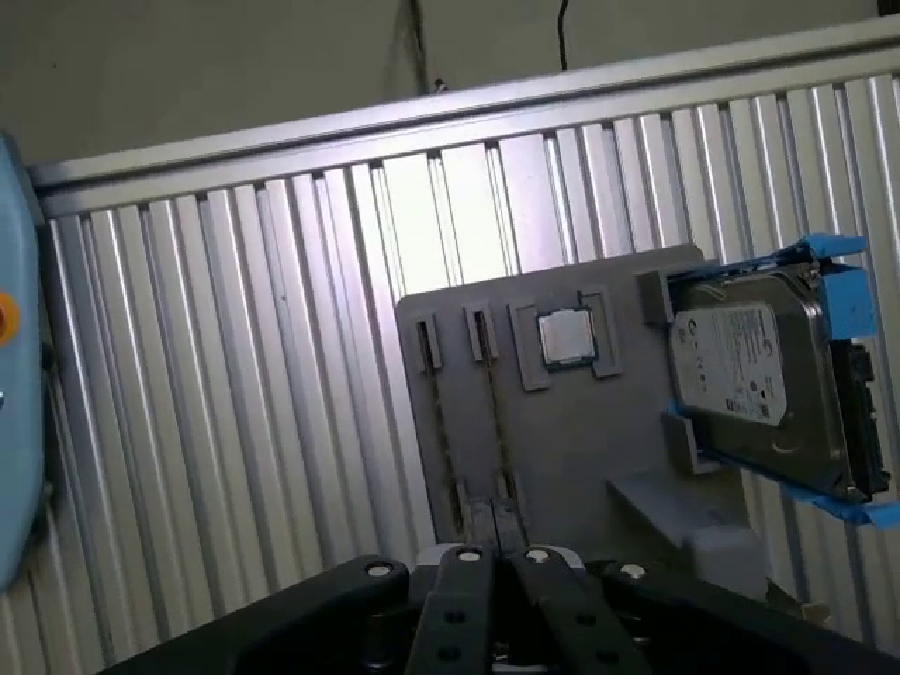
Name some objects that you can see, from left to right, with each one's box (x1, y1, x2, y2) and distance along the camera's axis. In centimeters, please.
1. gray plastic tray: [397, 246, 745, 560]; 36.8 cm
2. blue plastic drive caddy: [669, 233, 900, 527]; 21.6 cm

